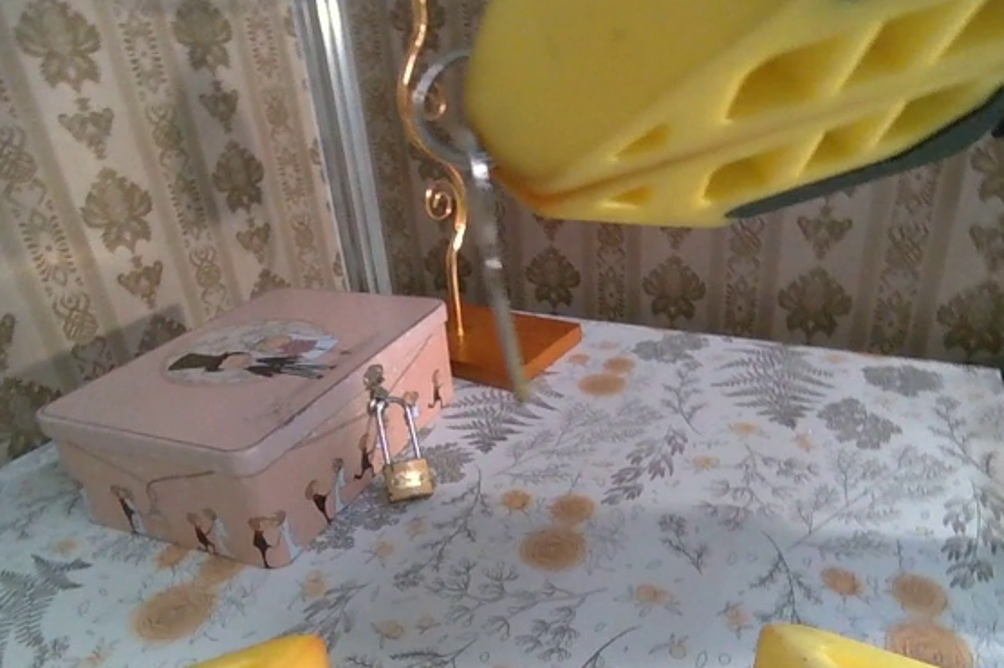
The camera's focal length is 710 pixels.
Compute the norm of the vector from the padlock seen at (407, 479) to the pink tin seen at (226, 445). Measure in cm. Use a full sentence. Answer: The direct distance between the padlock seen at (407, 479) and the pink tin seen at (226, 445) works out to 12.2 centimetres.
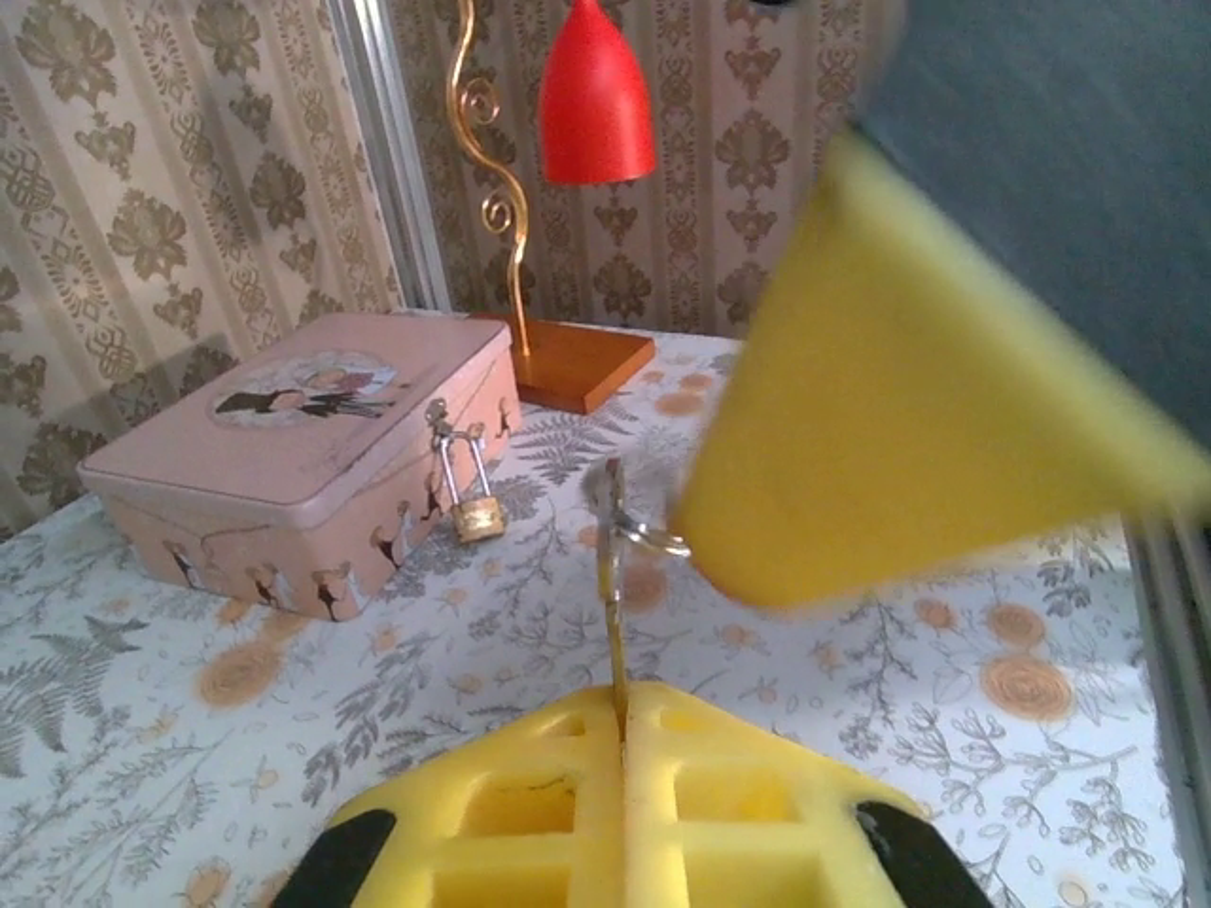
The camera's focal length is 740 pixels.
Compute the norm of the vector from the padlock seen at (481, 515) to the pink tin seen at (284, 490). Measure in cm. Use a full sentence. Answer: The direct distance between the padlock seen at (481, 515) and the pink tin seen at (284, 490) works out to 12.3 centimetres.
